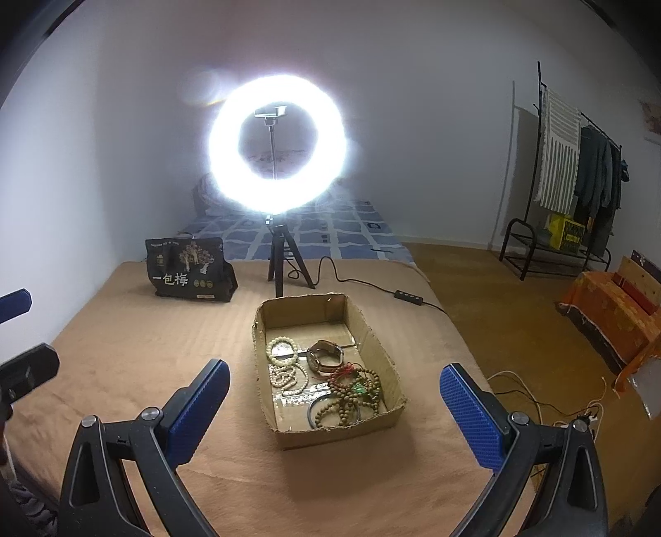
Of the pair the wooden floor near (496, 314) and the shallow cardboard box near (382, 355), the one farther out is the wooden floor.
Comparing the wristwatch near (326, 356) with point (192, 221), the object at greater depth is point (192, 221).
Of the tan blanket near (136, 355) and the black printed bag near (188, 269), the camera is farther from the black printed bag.
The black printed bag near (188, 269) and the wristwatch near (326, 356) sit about thirty-eight centimetres from each other.
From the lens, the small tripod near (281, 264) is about fifty-four centimetres away.
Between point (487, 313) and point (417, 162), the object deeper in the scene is point (417, 162).
